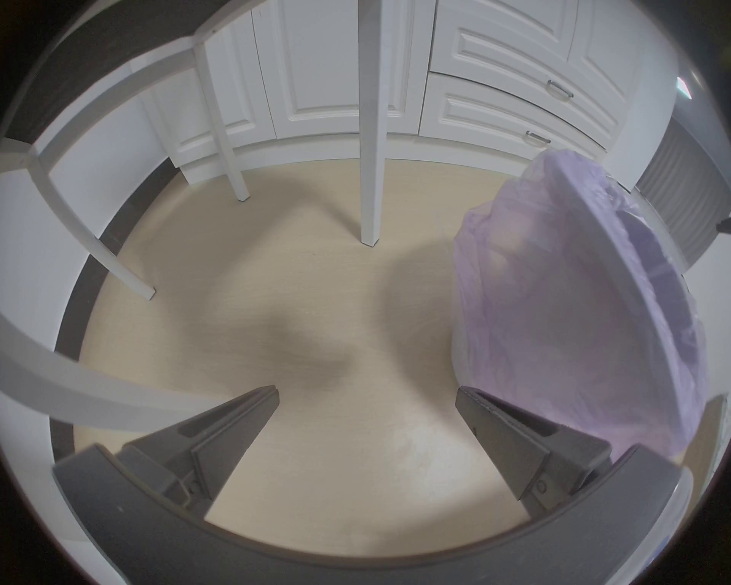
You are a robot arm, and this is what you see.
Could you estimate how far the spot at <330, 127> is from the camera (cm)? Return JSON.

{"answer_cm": 43.3}

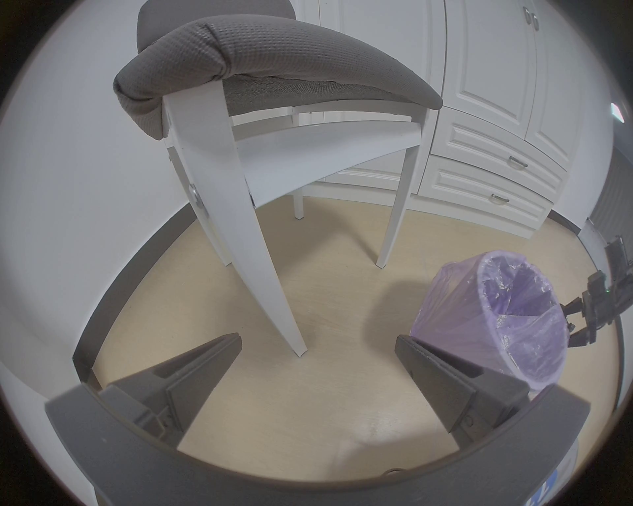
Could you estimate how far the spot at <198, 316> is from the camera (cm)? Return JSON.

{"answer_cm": 40.6}

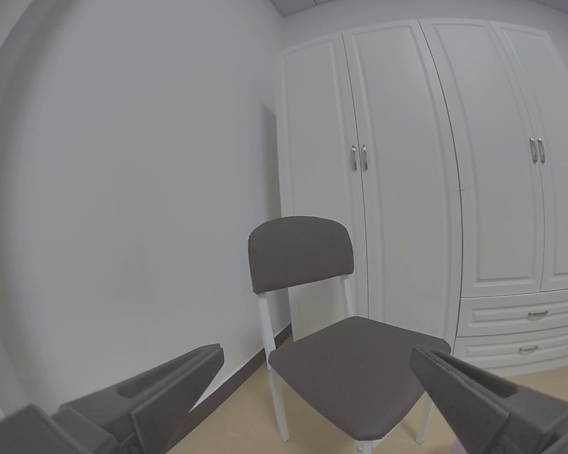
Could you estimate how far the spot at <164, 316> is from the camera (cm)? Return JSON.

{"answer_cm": 65.9}

